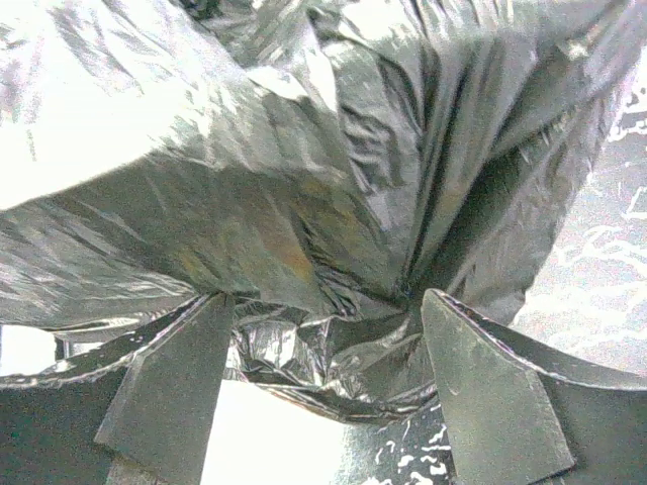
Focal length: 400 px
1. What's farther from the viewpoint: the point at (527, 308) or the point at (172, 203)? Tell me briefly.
Looks like the point at (527, 308).
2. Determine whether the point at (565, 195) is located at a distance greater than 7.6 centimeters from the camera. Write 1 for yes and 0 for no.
1
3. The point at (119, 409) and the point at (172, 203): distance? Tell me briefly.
They're about 4.3 centimeters apart.
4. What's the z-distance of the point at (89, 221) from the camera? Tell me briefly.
That's 8.7 centimeters.
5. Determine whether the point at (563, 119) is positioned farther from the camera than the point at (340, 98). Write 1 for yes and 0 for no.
1
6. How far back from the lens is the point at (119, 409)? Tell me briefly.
It's roughly 7.0 centimeters from the lens.
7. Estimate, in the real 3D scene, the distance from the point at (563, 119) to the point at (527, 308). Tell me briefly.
I get 33.1 centimeters.
